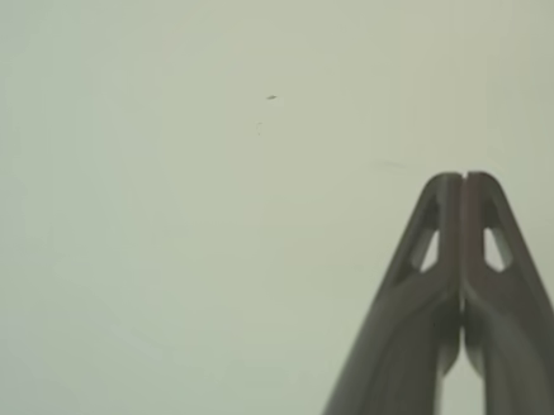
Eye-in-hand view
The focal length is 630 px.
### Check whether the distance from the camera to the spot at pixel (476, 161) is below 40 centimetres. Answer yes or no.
no

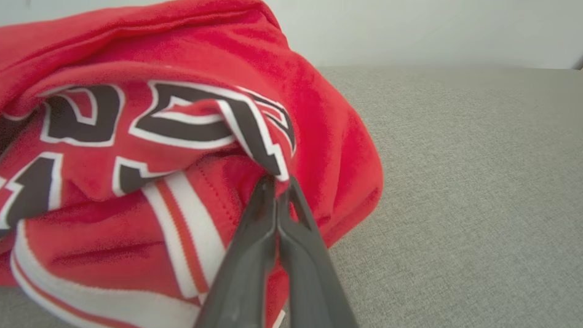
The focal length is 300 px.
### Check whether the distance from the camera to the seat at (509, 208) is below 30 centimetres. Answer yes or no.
yes

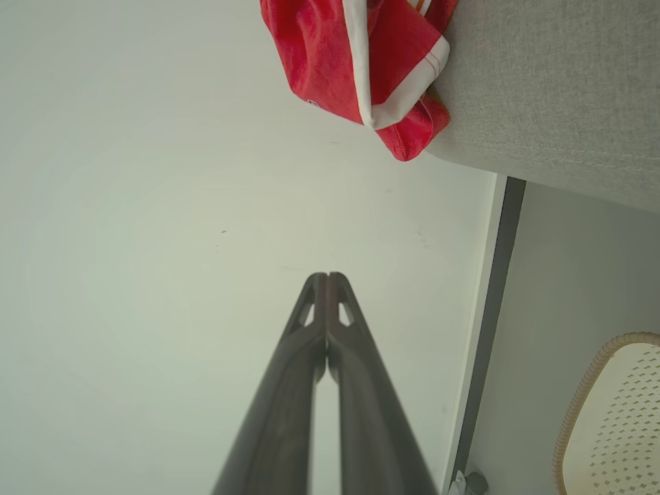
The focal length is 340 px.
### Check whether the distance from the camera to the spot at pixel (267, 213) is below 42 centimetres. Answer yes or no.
no

